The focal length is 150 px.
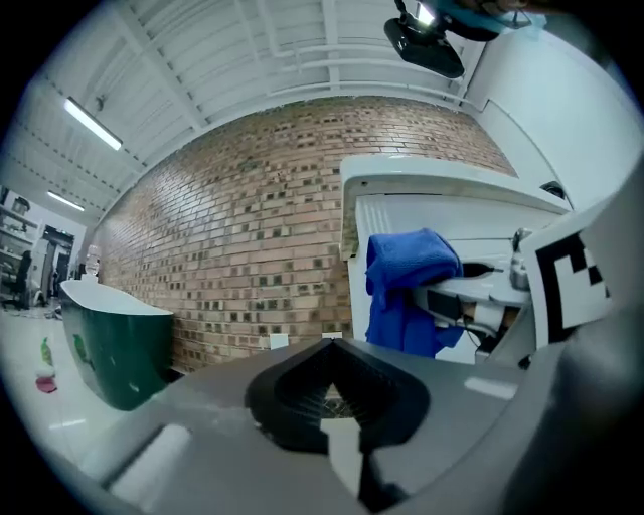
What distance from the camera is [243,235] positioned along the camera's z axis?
780mm

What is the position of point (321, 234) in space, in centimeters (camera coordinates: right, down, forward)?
(-2.7, -13.8, 73.5)

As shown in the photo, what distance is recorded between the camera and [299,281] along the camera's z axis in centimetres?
69.6

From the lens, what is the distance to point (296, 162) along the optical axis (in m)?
0.867

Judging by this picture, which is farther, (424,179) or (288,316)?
(288,316)

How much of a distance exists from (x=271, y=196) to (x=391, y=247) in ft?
2.880

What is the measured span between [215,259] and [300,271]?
529mm

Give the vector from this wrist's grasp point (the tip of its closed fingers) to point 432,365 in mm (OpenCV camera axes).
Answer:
(43, -3, -53)

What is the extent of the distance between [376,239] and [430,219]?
160 millimetres

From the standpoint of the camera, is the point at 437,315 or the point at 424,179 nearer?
the point at 437,315

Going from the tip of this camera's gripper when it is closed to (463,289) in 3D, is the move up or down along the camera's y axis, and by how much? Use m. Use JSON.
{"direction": "up", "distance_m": 0.035}

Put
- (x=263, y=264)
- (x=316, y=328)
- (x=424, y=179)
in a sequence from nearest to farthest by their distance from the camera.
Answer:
(x=424, y=179) < (x=316, y=328) < (x=263, y=264)

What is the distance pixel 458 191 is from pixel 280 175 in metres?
0.930

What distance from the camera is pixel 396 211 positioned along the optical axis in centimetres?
23.4

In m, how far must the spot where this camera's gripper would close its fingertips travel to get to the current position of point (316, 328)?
0.587

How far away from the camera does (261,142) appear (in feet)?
3.179

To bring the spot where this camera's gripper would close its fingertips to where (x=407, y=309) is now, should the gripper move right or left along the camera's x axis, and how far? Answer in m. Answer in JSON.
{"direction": "right", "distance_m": 0.068}

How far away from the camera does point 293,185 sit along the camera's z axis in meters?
0.821

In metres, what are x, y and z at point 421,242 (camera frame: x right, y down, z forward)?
(0.081, -0.017, 0.119)

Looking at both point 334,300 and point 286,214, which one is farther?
point 286,214

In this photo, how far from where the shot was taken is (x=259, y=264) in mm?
734

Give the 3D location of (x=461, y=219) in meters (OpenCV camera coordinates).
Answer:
(0.248, -0.080, 0.222)

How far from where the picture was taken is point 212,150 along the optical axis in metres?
1.052

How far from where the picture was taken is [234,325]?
678mm

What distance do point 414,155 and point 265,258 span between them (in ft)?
3.726

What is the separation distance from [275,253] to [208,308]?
506 millimetres

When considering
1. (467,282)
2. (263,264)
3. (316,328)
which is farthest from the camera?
(263,264)
